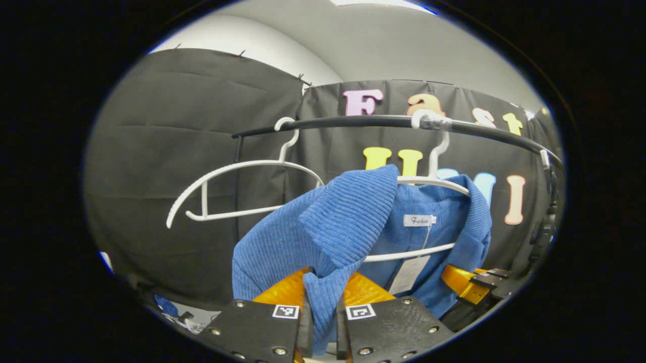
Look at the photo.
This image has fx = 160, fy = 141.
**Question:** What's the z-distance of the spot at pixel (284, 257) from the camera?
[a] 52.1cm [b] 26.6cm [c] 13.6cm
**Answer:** c

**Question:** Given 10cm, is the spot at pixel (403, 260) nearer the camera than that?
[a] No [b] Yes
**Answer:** a

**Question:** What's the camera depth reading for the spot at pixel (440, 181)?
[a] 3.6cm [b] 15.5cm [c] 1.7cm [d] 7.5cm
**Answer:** b

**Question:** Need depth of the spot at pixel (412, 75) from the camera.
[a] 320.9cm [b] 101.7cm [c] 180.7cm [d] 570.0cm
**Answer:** c

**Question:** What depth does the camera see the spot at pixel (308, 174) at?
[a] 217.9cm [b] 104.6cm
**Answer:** b

